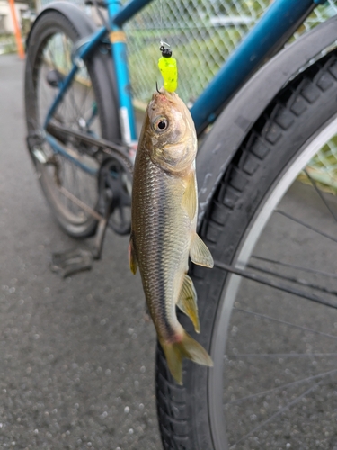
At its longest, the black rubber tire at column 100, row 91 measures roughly 0.55 metres.
